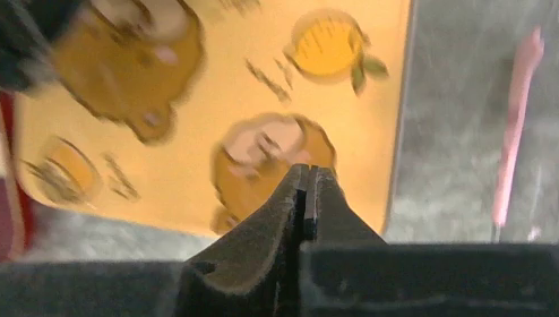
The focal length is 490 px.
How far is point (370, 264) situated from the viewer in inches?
1.34

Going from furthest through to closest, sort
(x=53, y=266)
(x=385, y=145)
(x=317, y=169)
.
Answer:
(x=385, y=145), (x=317, y=169), (x=53, y=266)

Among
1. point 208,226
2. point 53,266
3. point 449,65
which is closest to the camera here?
point 53,266

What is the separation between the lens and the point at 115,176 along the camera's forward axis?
0.793 feet

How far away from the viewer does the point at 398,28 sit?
194mm

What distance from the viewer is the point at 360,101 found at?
7.91 inches

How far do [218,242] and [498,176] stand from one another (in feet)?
0.647

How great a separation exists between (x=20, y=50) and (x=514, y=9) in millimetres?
227

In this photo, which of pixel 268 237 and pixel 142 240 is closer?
pixel 268 237

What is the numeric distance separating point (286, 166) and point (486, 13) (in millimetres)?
139

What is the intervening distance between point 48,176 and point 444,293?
0.250 metres

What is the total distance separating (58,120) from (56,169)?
0.023 m

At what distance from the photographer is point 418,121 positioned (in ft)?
0.859

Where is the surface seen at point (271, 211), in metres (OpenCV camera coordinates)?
(-0.001, 0.011, 0.106)

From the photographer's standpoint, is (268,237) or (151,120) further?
(151,120)

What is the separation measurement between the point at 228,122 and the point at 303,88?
3.8 cm

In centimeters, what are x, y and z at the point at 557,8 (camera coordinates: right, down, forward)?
(14.7, -7.9, 23.9)

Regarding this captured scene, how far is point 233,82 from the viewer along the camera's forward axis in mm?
218

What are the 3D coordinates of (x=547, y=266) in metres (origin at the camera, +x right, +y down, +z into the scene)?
(0.018, 0.007, 0.033)

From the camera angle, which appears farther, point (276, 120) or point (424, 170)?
point (424, 170)

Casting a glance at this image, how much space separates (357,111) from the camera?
0.202m

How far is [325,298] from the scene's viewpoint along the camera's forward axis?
3.3 cm

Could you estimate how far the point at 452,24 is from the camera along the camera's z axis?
253 millimetres
